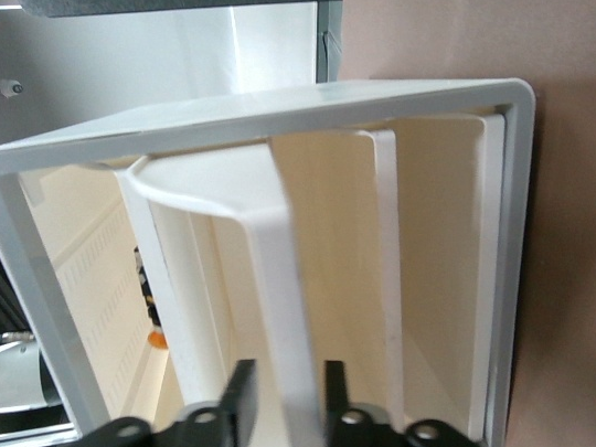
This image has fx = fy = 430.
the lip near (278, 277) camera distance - 13.4 cm
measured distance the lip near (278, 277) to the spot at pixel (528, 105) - 18.3 cm
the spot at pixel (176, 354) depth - 25.7 cm
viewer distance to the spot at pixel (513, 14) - 25.2 cm
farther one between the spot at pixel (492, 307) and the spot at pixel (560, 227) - the spot at pixel (492, 307)
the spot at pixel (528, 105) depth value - 23.0 cm
